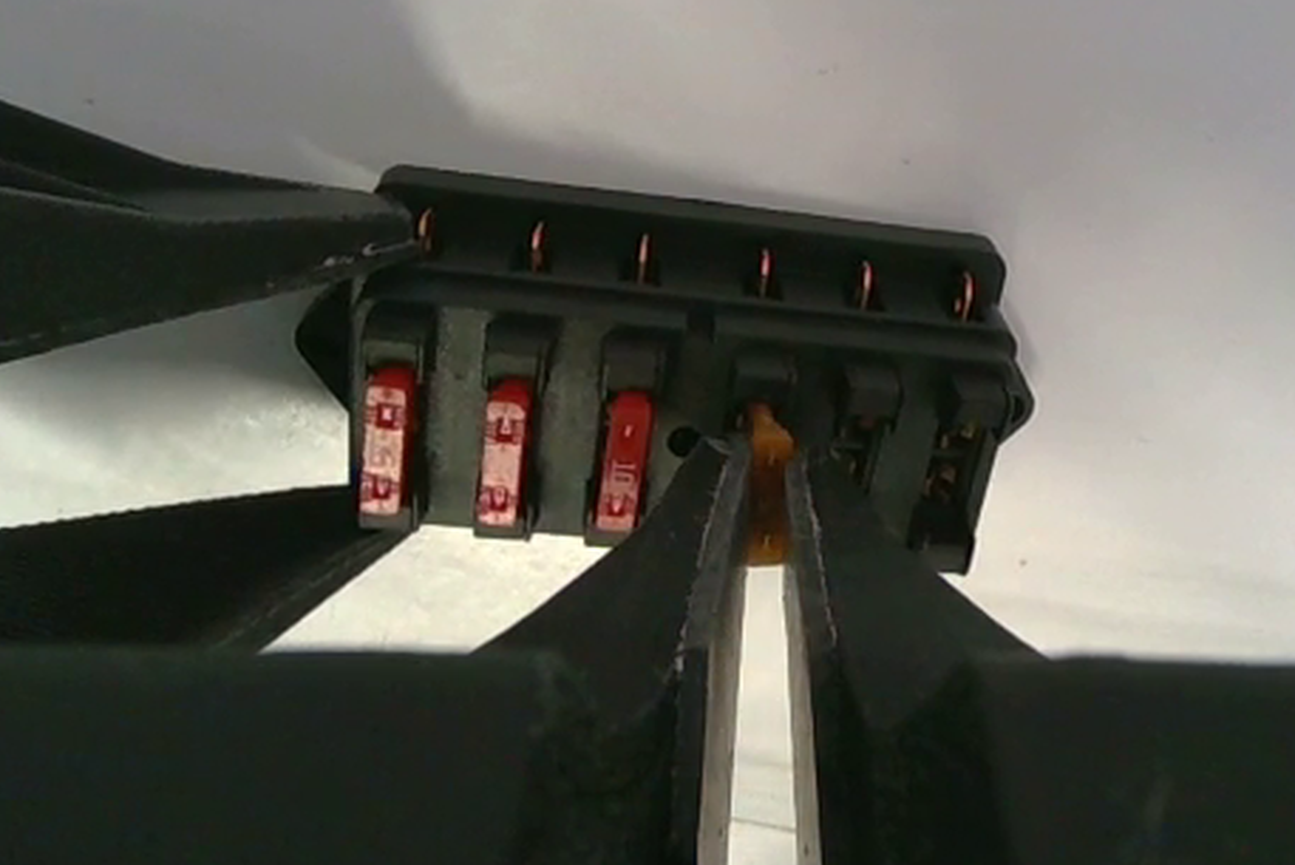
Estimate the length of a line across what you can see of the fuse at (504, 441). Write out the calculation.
Physical size ≈ 2.1 cm
Edge pixels: (499, 531), (509, 381)
Size in the image = √((509 - 499)² + (531 - 381)²) = 150 px
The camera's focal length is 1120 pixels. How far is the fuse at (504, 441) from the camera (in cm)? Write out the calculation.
Depth = focal length × physical size / size in the image = 1120 × 2.1 / 150 = 15.7 cm
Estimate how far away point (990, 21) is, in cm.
16.1
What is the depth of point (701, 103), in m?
0.163
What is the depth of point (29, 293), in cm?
10.2
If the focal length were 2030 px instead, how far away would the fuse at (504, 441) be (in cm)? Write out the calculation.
Depth = focal length × physical size / size in the image = 2030 × 2.1 / 150 = 28.4 cm
